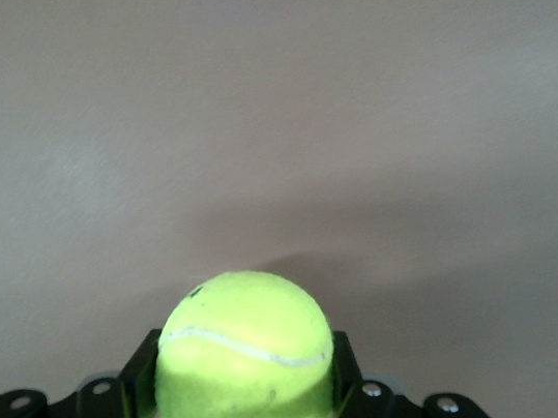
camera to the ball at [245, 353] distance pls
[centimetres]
12.1 centimetres.
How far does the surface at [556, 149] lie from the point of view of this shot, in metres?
Its depth is about 0.204 metres.
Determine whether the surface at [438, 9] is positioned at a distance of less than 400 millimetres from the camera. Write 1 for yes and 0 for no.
1
